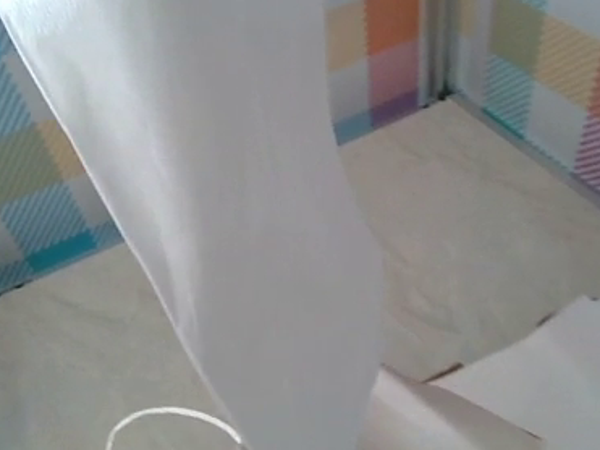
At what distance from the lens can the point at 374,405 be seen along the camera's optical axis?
360 mm

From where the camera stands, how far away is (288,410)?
201mm

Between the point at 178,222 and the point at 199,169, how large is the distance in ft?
0.053

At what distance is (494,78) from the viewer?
86.2 cm

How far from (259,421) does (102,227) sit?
2.282ft

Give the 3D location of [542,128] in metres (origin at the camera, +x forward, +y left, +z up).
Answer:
(0.814, -0.308, 0.122)

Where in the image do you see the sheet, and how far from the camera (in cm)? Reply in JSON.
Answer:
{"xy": [227, 193], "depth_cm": 18.0}

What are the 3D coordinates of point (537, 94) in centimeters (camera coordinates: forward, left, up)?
(79.8, -29.6, 16.2)

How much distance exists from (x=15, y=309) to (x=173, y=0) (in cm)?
65.6

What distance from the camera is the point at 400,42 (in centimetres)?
89.8

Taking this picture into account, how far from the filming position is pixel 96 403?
629 millimetres

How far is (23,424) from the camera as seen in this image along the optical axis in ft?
2.038

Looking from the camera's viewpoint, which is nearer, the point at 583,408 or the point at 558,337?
the point at 583,408

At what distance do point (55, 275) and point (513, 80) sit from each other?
627mm

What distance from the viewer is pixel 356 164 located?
83.8 cm

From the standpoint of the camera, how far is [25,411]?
632 mm

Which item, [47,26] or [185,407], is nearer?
[47,26]

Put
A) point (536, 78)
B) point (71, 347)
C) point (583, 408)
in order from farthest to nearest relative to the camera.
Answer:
point (536, 78) → point (71, 347) → point (583, 408)
